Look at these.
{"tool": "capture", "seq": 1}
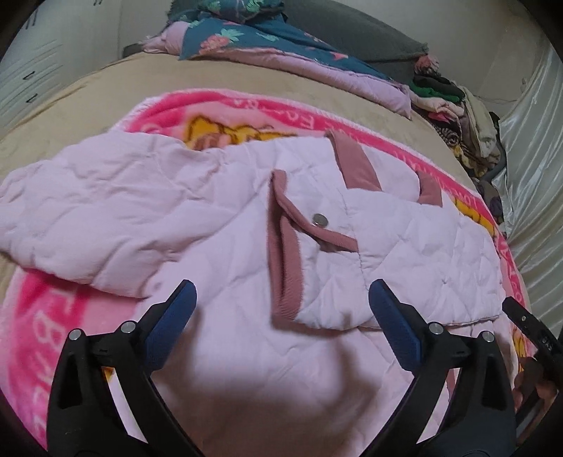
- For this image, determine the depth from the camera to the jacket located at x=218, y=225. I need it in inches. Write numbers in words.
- Seven inches.
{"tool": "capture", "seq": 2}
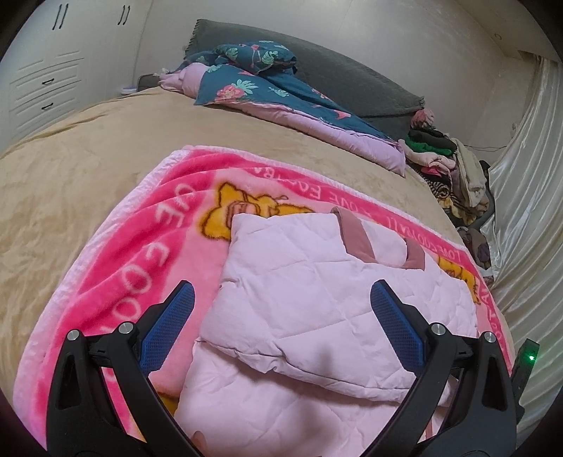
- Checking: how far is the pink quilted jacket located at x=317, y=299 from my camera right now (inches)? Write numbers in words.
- Eight inches.
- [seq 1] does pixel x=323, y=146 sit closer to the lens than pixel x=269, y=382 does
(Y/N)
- N.
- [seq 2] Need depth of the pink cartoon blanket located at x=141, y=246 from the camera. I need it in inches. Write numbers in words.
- Ten inches.
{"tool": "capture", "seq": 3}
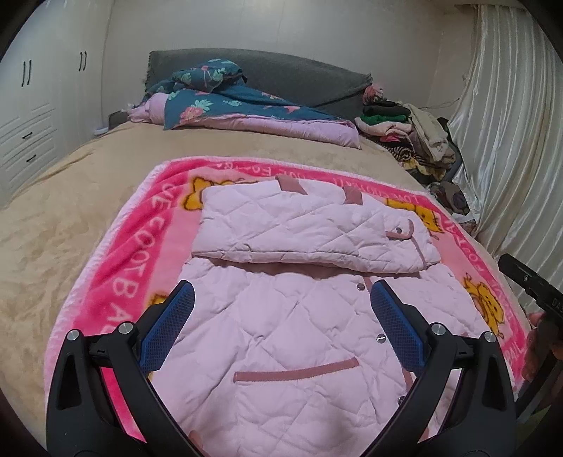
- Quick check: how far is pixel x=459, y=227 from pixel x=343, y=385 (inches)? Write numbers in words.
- Thirty-one inches.
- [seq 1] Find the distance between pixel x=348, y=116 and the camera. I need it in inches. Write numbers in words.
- Twenty-four inches.
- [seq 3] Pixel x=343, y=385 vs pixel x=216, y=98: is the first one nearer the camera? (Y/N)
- Y.
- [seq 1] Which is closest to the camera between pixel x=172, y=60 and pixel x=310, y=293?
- Pixel x=310, y=293.
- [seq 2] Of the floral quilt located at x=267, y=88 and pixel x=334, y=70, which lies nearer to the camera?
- The floral quilt located at x=267, y=88.
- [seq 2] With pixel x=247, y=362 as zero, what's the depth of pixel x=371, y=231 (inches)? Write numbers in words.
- Nine inches.
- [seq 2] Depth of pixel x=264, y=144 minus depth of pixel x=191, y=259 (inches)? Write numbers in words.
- Eighteen inches.
